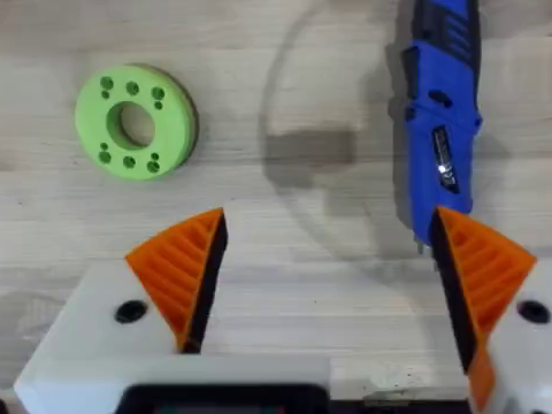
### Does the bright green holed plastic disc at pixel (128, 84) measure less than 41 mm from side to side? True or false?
false

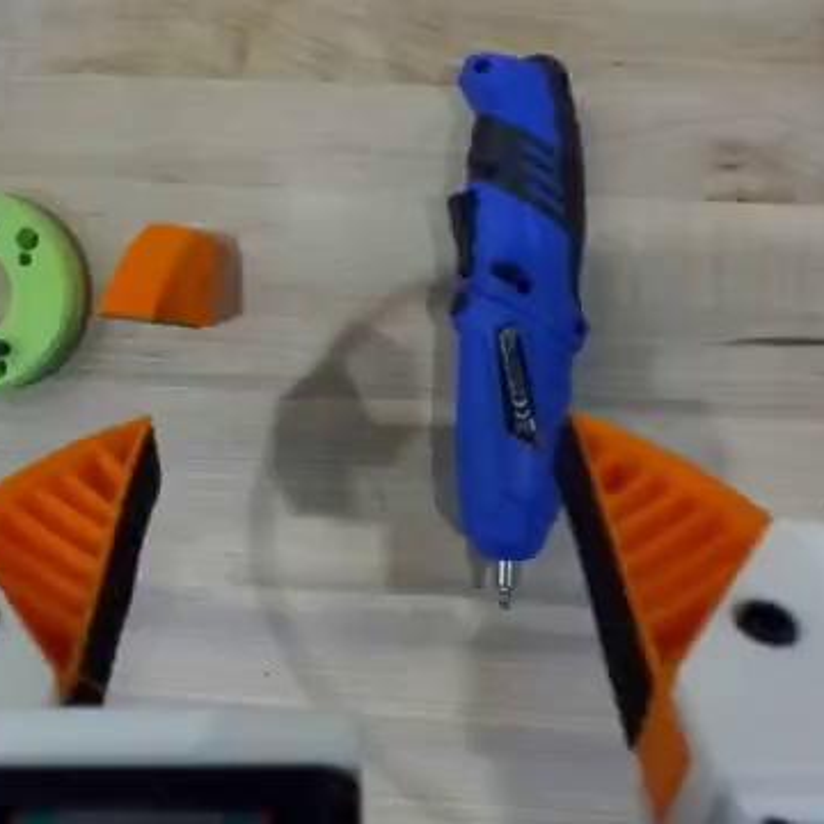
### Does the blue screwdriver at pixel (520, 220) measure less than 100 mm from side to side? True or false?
true

